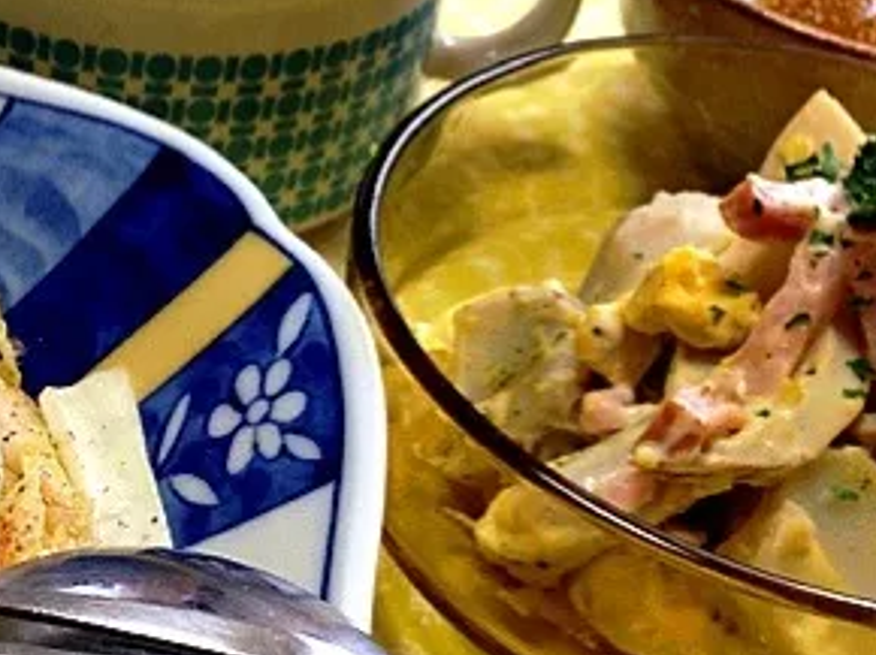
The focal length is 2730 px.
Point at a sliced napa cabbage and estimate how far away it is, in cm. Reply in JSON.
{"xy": [107, 457], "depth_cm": 41.6}
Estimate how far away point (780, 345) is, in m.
0.441
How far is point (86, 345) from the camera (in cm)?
44.1
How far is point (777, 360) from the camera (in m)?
0.440
